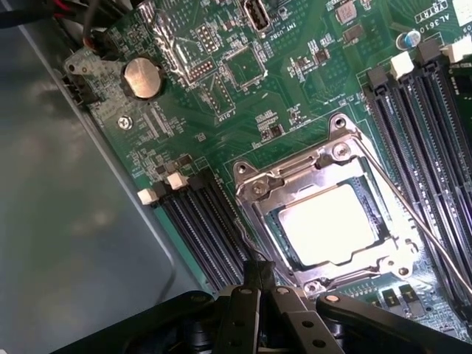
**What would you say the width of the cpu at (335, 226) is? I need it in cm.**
4.3 cm

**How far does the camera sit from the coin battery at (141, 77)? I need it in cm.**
I'd say 14.9 cm.

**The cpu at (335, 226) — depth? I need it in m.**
Close to 0.156 m.

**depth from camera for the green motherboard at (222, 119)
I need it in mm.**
That's 155 mm.

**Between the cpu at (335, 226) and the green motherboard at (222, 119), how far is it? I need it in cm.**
Close to 8.4 cm.

